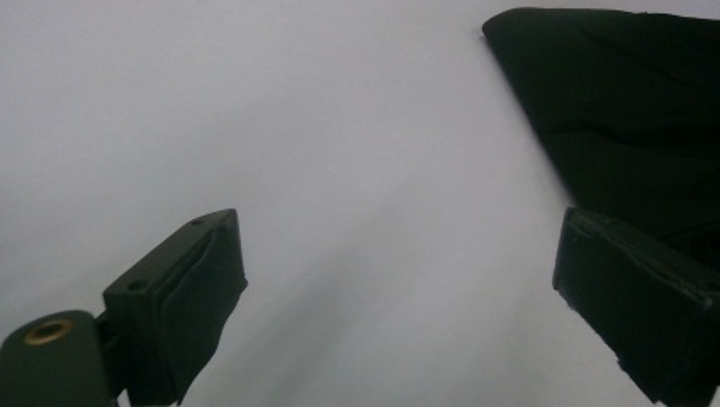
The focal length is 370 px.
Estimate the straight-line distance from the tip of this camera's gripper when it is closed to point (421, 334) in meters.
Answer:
0.059

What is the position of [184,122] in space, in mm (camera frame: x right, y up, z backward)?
(-87, 40, -182)

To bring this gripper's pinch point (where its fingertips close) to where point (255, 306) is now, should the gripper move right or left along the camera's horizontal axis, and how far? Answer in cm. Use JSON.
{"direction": "left", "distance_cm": 5.1}

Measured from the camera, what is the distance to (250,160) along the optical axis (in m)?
0.177

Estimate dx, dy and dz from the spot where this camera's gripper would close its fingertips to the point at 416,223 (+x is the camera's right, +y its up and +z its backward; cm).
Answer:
(1.7, -0.2, -6.0)

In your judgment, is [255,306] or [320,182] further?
[320,182]

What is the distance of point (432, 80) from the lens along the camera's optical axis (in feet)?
0.728

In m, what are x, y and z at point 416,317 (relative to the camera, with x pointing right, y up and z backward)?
(0.023, -0.047, -0.151)

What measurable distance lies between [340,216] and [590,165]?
14.4cm

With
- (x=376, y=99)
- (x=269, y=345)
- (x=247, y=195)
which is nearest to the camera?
(x=269, y=345)

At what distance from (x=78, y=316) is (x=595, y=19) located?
333mm

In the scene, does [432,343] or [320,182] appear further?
[320,182]

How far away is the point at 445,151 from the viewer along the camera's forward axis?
197 millimetres

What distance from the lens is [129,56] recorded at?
198 millimetres

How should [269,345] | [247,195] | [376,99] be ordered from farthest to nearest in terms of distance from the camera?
[376,99] > [247,195] > [269,345]

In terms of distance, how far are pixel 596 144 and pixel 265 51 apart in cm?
20.0

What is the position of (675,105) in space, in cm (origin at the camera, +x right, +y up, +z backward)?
(20.3, 6.3, -23.6)

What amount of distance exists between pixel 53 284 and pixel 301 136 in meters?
0.119

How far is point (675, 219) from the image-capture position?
19.2 cm

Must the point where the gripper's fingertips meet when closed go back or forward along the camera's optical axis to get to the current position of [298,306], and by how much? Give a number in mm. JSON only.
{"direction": "forward", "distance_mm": 33}

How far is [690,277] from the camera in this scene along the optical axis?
0.211 feet

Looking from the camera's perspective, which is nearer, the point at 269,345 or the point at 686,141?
the point at 269,345

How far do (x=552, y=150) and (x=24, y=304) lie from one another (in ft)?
0.822

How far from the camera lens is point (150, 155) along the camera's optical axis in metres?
0.170

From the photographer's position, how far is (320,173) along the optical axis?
0.587ft

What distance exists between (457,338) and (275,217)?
0.092 meters

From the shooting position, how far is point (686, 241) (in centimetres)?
18.5
